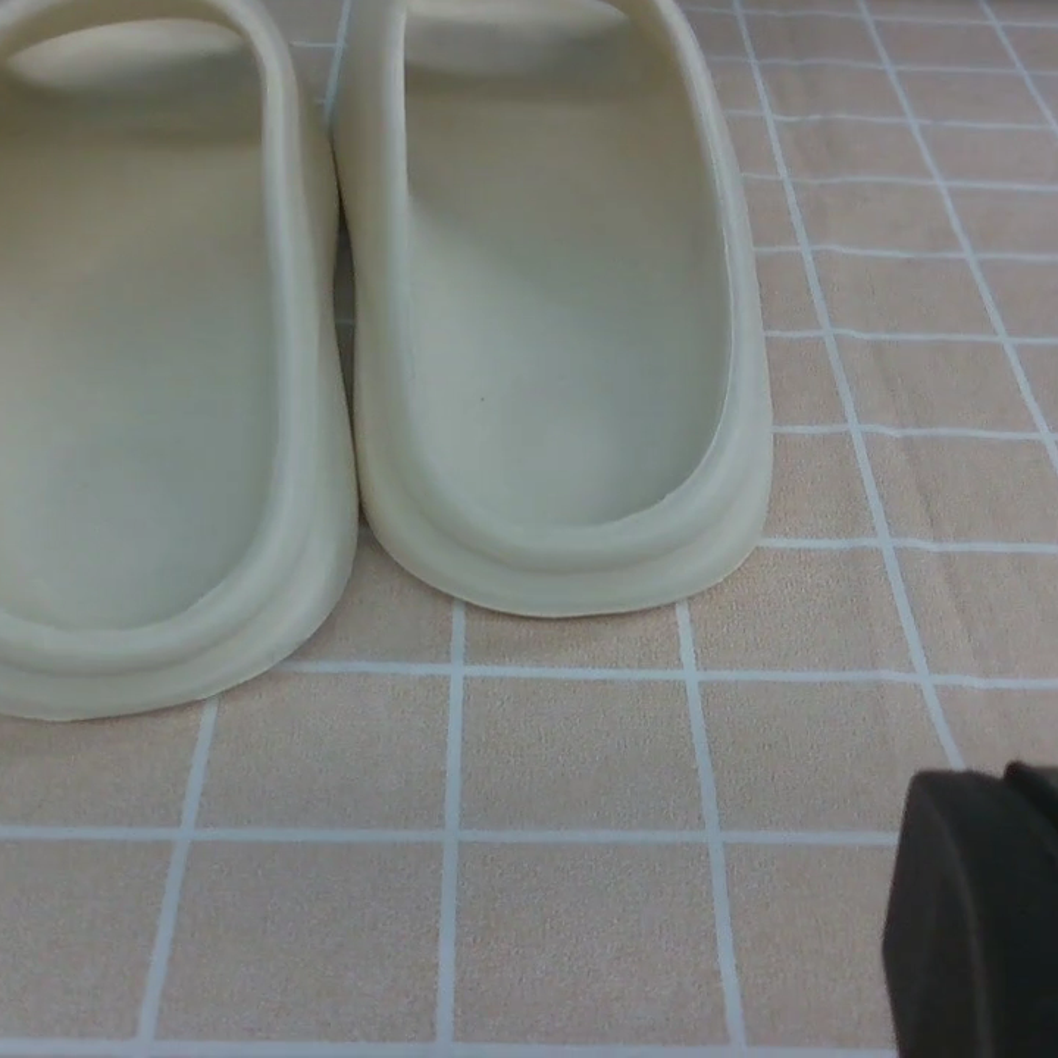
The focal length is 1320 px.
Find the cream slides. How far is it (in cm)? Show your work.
Position in the image: (551, 325)
Edges: (357, 317), (757, 287)
Size in pixels = sqrt((757 - 357)^2 + (317 - 287)^2) = 401 px
Real size: about 9.5 cm
Distance from the camera = focal length * real size / size in pixels = 1320 * 9.5 / 401 = 31.3 cm
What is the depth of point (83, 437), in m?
0.307
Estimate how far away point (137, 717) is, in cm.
27.4
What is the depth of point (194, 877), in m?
0.247
